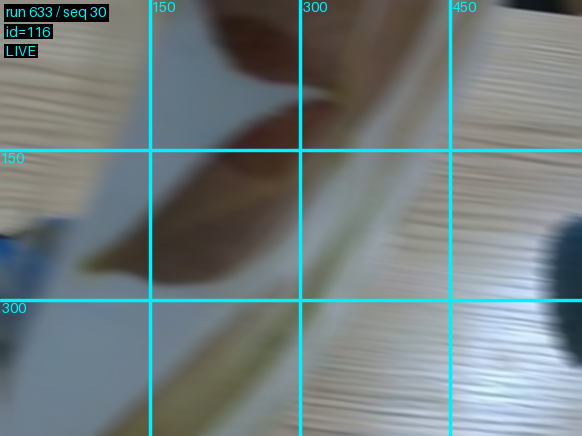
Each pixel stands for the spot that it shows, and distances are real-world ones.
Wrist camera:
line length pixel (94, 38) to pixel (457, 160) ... 169 millimeters.
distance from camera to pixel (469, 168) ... 266 millimeters.
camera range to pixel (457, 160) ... 268 millimeters.
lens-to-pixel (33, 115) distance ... 263 millimeters.
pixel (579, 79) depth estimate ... 300 millimeters.
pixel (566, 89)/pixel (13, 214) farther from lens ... Pixel (566, 89).
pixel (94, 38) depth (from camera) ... 290 millimeters.
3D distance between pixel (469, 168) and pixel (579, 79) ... 81 millimeters.
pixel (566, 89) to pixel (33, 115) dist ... 234 millimeters.
